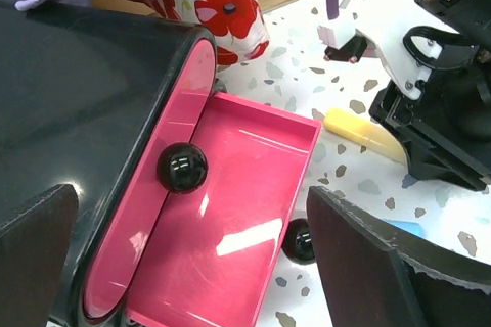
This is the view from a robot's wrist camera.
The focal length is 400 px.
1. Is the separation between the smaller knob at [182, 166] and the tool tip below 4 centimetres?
No.
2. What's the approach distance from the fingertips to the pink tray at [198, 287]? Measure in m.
0.018
